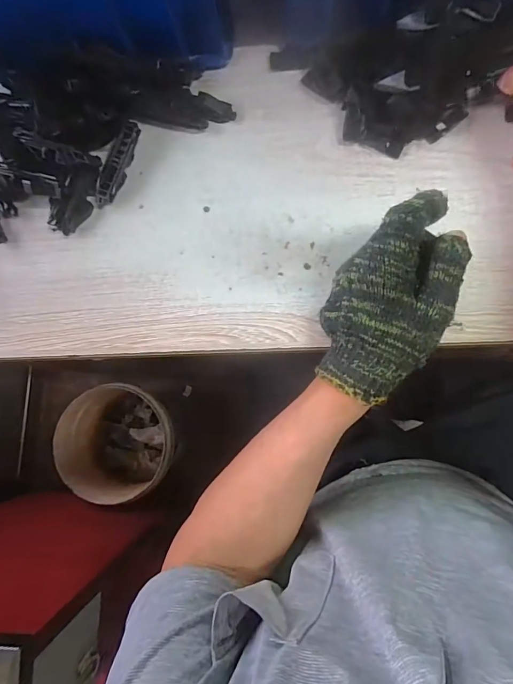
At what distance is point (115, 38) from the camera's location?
0.369 m

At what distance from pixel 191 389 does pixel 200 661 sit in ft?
2.931

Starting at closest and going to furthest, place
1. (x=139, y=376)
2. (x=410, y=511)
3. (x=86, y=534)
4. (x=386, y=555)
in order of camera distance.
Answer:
(x=386, y=555) < (x=410, y=511) < (x=86, y=534) < (x=139, y=376)

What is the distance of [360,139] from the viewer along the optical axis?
1.244ft

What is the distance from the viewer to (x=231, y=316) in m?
0.373

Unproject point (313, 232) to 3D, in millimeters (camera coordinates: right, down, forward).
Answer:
(54, -103, 377)

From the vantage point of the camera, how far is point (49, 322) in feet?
1.287

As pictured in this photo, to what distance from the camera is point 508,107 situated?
0.363 metres

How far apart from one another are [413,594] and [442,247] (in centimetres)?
23.2

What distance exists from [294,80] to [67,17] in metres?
0.211

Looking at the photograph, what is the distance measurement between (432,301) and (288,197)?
17.7 cm

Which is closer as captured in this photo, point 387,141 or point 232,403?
point 387,141

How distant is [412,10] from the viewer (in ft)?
1.120

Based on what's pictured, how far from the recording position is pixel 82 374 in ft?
4.054

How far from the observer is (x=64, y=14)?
348 millimetres

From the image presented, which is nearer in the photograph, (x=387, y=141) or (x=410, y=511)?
(x=410, y=511)

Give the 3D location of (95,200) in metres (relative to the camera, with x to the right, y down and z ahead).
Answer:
(-0.161, -0.142, 0.398)

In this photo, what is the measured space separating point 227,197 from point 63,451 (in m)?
0.762

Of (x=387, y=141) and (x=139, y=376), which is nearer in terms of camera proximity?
(x=387, y=141)

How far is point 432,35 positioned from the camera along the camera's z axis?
342 mm

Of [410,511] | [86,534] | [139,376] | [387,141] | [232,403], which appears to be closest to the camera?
[410,511]

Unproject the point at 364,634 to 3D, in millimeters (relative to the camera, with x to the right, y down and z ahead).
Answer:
(66, 179, 243)

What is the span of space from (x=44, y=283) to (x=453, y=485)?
1.438 ft
